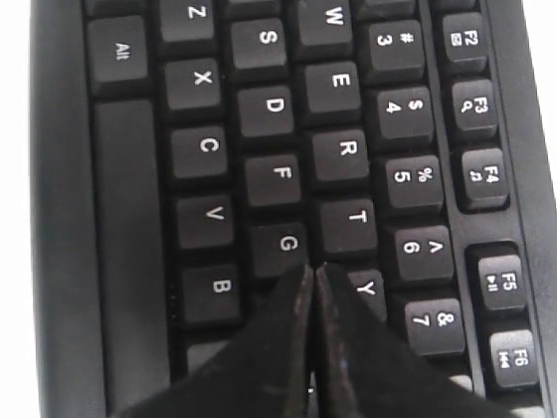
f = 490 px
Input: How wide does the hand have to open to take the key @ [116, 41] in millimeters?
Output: 15
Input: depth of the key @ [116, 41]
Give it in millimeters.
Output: 134
